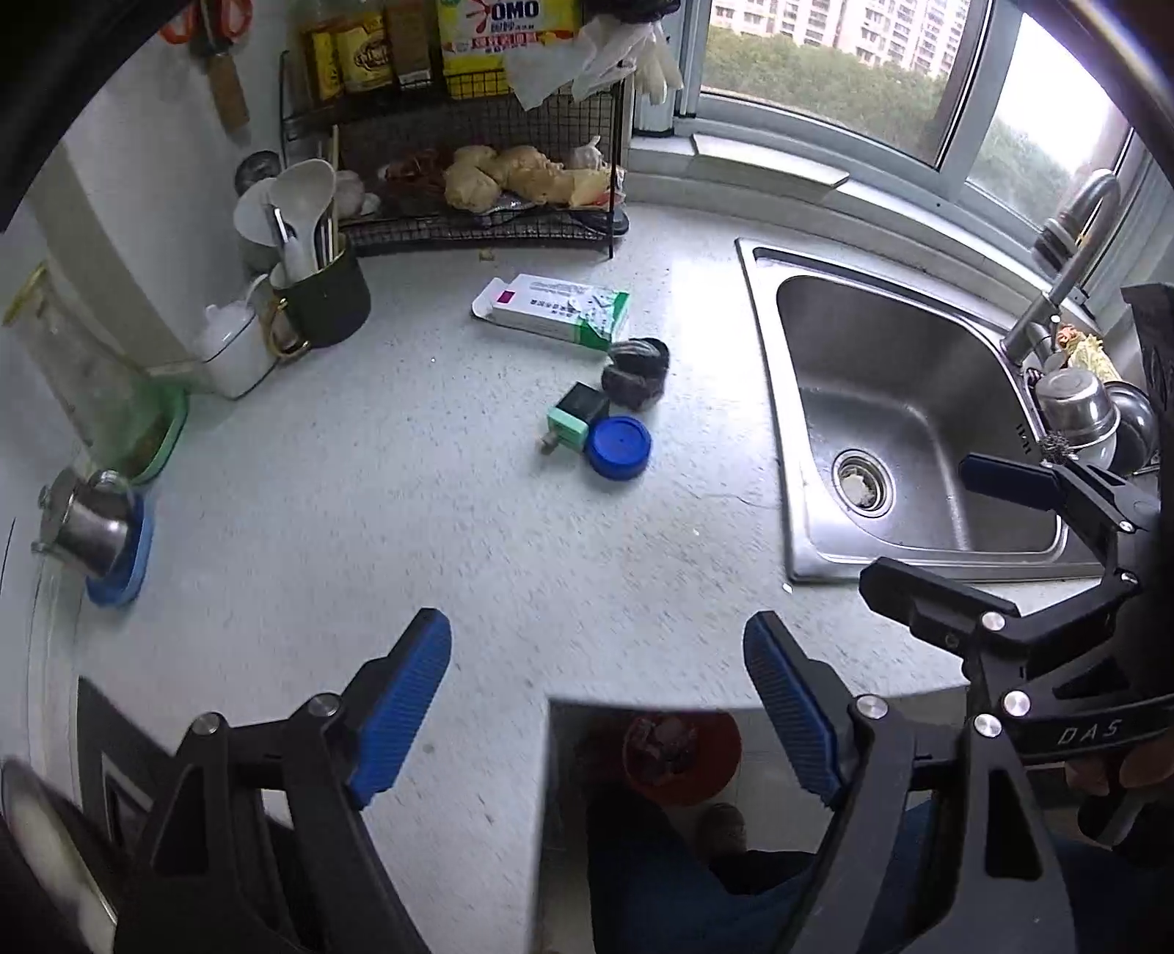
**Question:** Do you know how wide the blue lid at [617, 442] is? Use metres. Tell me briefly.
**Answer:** The blue lid at [617, 442] has a width of 0.044 m.

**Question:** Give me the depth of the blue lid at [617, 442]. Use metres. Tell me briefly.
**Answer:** The camera is separated from the blue lid at [617, 442] by 0.315 m.

